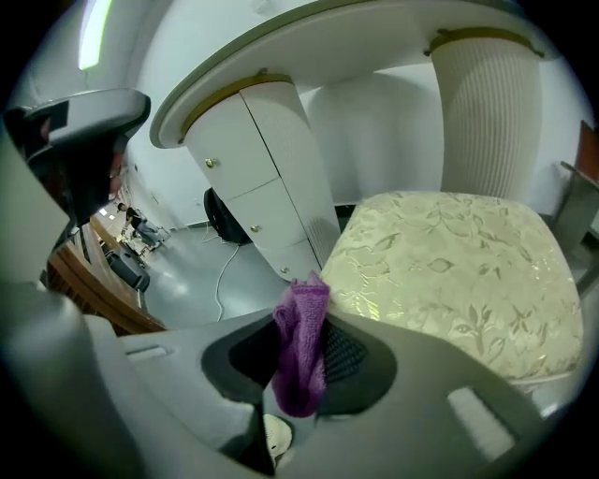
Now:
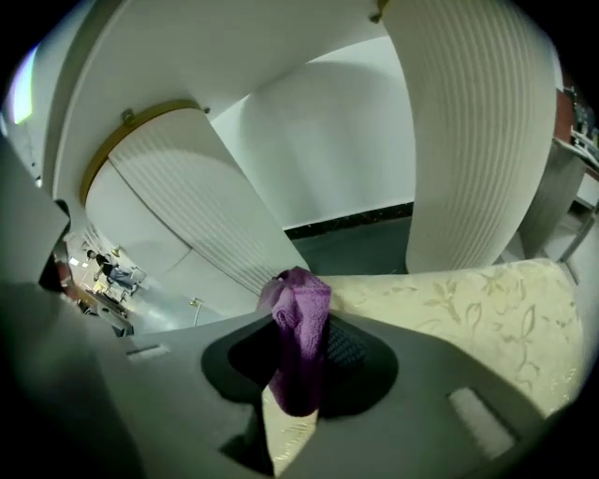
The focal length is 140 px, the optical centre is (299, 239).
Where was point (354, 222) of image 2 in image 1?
hidden
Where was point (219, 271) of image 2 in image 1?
[292, 203]
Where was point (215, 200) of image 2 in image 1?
[304, 150]
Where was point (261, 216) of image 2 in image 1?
[325, 176]
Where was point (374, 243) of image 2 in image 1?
hidden
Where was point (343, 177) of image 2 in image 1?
[387, 166]
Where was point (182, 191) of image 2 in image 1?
[287, 135]
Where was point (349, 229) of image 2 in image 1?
hidden
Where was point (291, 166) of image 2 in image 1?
[346, 150]
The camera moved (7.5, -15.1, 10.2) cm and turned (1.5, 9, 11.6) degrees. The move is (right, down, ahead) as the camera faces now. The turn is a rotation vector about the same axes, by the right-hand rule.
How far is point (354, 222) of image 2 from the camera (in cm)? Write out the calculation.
Match in image 1: hidden, so can't triangulate
Depth by eye: about 70.7 cm
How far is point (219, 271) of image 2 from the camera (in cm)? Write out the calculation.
Match in image 1: (292, 203)
Lens distortion: too large to triangulate
Depth by eye: about 28.0 cm
